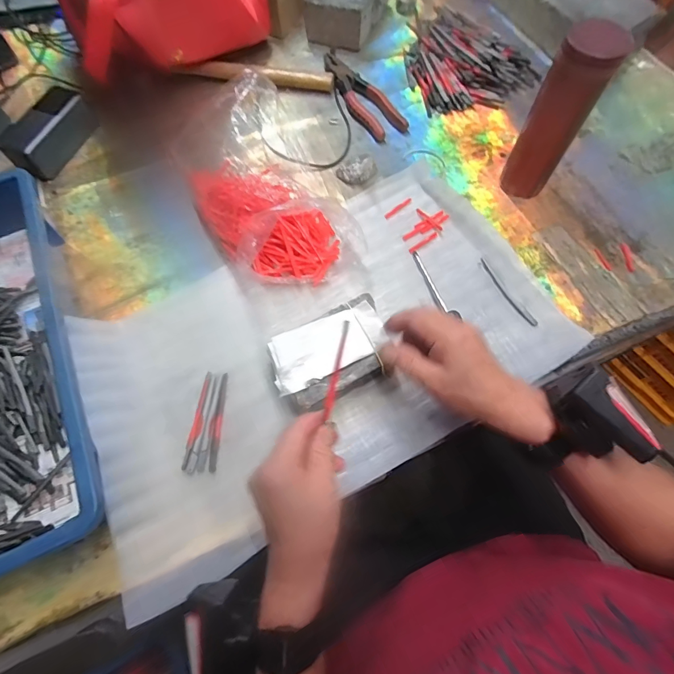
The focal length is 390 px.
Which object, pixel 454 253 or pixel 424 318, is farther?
pixel 454 253

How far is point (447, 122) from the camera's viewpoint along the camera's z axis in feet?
1.960

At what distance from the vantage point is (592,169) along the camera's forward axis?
55.4 centimetres

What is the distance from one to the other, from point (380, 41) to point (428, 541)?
0.767 m

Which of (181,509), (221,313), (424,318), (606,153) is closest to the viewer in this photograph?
(424,318)

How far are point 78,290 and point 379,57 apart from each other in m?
0.596

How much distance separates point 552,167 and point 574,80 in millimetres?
108

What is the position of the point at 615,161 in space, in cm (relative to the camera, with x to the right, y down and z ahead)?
(39.7, -25.0, 56.4)

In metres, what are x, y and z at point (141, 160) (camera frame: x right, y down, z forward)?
(-0.280, -0.253, 0.567)

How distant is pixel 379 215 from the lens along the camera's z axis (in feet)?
1.720

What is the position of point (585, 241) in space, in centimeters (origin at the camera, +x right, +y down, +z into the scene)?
(31.7, -12.2, 50.4)

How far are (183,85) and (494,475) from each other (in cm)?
68.8

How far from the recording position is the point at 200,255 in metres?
0.507

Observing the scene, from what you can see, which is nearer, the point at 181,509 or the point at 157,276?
the point at 181,509

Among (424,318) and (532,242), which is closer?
(424,318)

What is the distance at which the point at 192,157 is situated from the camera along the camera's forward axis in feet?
1.841

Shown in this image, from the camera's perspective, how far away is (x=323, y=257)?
1.582 ft

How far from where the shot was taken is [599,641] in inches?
8.23

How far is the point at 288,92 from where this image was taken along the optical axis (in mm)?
618

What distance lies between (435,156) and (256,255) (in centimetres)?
29.3

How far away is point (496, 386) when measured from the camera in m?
0.298

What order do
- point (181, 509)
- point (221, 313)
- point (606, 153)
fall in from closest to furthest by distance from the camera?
1. point (181, 509)
2. point (221, 313)
3. point (606, 153)

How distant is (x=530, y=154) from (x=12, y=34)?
2.865ft
